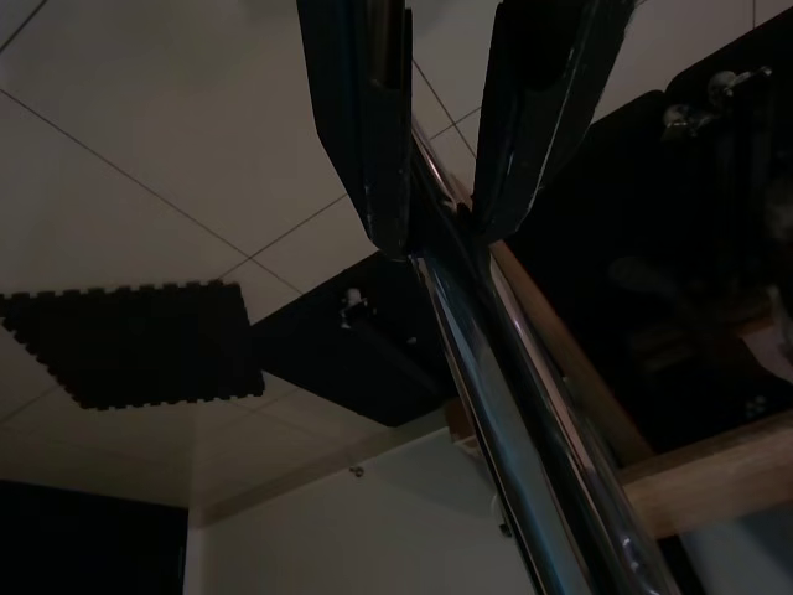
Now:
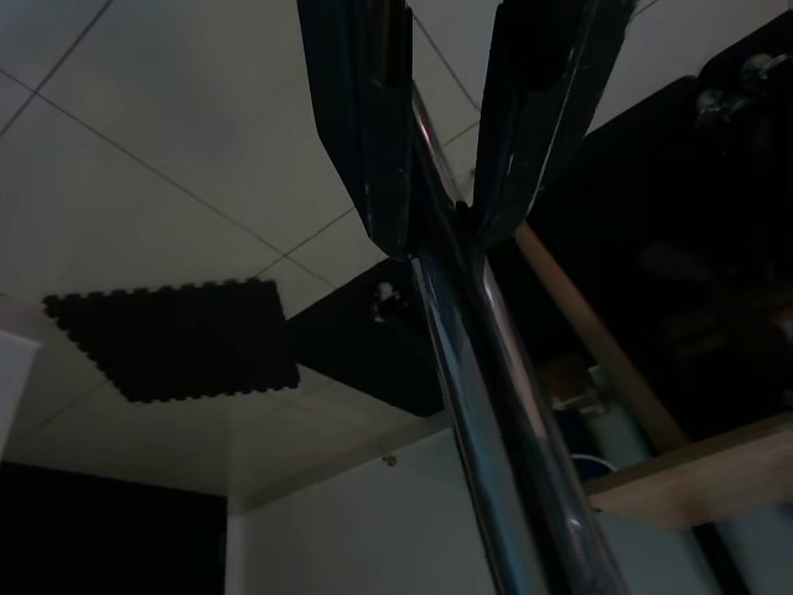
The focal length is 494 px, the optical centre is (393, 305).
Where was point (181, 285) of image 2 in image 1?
[139, 286]
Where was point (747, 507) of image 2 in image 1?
[710, 520]
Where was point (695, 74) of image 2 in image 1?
[662, 90]
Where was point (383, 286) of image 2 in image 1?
[351, 292]
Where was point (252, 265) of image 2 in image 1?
[215, 267]
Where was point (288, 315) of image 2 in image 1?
[252, 320]
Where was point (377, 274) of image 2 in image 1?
[345, 280]
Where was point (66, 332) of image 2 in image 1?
[13, 333]
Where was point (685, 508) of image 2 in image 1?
[650, 521]
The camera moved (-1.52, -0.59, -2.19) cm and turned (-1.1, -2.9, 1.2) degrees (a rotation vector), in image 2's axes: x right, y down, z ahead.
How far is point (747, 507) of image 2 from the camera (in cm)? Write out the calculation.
In image 1: (710, 520)
Lens distortion: small
Without the rotation = (710, 520) rotated by (1.1, 2.9, -1.2) degrees = (748, 509)
Shift in y = 509 - 507 = 2 px, too small to triangulate
Depth by eye ≈ 84.2 cm
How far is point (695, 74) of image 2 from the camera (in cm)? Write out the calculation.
In image 1: (662, 90)
Lens distortion: small
Without the rotation = (662, 90) rotated by (1.1, 2.9, -1.2) degrees = (693, 66)
Shift in y = 66 - 74 = -8 px, too small to triangulate
Depth by eye ≈ 86.9 cm
